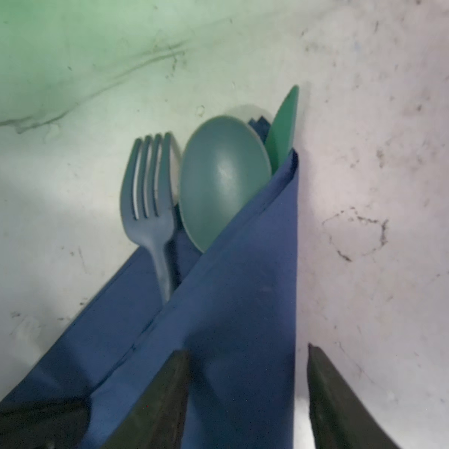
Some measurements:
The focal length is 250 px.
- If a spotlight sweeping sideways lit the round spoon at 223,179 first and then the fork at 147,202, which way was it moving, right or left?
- left
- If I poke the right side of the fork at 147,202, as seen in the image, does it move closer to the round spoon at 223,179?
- no
